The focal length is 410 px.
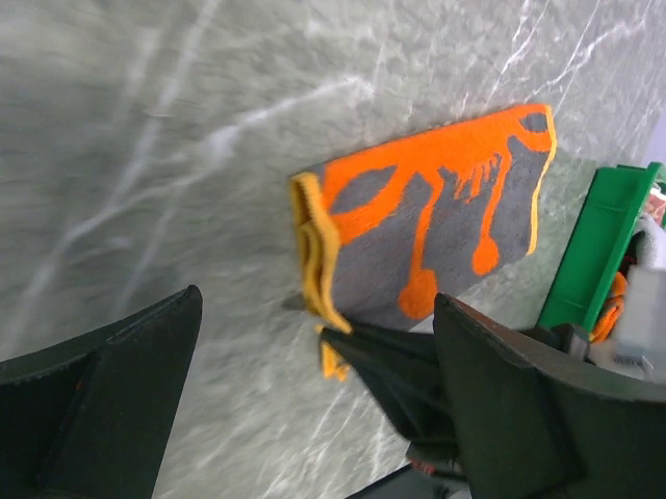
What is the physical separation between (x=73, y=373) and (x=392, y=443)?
0.350 metres

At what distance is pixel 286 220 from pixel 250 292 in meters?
0.040

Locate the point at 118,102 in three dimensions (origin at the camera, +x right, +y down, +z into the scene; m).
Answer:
(-0.073, -0.052, 0.139)

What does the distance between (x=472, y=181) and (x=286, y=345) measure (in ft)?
0.549

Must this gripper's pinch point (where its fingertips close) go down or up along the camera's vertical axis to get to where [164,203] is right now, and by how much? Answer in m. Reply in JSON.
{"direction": "up", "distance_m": 0.037}

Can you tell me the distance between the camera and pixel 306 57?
0.182 meters

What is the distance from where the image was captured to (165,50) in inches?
5.64

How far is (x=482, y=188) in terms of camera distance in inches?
11.55

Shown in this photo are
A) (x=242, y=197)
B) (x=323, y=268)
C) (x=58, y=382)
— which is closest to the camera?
(x=58, y=382)

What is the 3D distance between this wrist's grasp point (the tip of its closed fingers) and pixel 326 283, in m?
0.064

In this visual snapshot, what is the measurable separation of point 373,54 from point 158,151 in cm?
11.9

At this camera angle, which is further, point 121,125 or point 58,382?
point 121,125

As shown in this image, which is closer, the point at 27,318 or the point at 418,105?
the point at 27,318

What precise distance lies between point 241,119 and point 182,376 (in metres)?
0.105

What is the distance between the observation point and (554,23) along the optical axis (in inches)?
12.46

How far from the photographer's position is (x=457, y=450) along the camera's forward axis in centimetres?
18.9

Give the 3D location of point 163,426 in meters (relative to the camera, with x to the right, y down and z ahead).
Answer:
(-0.049, 0.051, 0.119)

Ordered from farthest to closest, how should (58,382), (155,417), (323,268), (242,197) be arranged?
1. (323,268)
2. (242,197)
3. (155,417)
4. (58,382)

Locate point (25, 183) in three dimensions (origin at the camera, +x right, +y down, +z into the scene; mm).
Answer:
(-98, -22, 129)

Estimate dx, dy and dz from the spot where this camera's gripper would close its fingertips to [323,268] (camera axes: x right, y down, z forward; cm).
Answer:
(0.2, -0.9, 6.0)

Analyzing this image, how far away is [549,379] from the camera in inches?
2.85

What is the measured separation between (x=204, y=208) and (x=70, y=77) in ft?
0.214

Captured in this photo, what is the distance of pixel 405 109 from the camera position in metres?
0.236

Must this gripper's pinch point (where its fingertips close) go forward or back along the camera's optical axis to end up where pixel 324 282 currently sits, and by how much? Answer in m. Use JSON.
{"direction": "forward", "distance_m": 0.063}

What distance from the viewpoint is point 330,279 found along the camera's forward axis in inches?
8.45

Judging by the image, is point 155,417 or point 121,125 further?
point 121,125

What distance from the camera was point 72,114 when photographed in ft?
0.431
